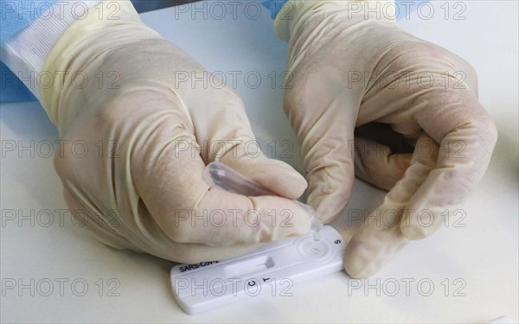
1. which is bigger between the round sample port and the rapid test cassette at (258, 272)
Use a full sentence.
Size-wise, of the round sample port and the rapid test cassette at (258, 272), the bigger one is the rapid test cassette.
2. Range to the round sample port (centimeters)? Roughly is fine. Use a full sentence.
Measured from the camera, the round sample port is 38 centimetres away.
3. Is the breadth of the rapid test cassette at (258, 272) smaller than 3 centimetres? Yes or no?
yes
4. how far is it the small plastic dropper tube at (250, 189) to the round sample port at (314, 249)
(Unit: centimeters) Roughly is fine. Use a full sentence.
The estimated distance from the round sample port at (314, 249) to the small plastic dropper tube at (250, 189) is 4 centimetres.
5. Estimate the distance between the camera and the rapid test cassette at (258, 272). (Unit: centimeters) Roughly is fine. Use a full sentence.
The rapid test cassette at (258, 272) is at a depth of 37 centimetres.
